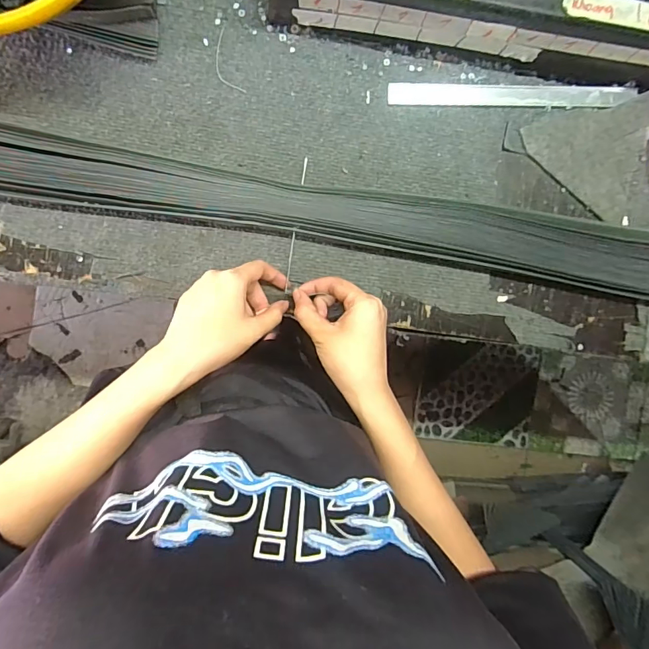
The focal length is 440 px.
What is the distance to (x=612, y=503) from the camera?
1.328m

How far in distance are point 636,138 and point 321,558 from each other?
54.3 cm

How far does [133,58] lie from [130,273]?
209 millimetres

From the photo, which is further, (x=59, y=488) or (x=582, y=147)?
(x=582, y=147)

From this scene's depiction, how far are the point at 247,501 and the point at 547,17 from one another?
0.462m

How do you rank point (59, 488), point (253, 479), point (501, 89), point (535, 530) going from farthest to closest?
point (535, 530), point (501, 89), point (59, 488), point (253, 479)

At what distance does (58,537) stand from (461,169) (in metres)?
0.457

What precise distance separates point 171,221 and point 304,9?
237 mm

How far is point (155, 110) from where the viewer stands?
1.297 feet

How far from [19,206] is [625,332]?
0.655 m

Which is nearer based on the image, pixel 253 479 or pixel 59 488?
pixel 253 479

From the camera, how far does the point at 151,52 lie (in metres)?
0.382

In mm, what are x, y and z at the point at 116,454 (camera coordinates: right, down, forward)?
(-160, 97, 333)

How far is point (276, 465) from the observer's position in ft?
0.975

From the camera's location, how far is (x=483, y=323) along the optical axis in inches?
19.31

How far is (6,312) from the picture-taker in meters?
1.319

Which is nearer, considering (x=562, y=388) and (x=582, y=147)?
(x=582, y=147)

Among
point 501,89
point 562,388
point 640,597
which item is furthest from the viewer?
point 562,388

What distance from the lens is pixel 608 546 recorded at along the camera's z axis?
3.853 feet

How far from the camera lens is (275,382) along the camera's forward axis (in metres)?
0.414

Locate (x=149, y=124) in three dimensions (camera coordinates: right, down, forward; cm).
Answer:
(-17.2, -19.6, 39.7)

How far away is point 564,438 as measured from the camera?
1.763 metres

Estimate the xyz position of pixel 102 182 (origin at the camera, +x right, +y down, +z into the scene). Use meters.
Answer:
(-0.210, -0.134, 0.384)
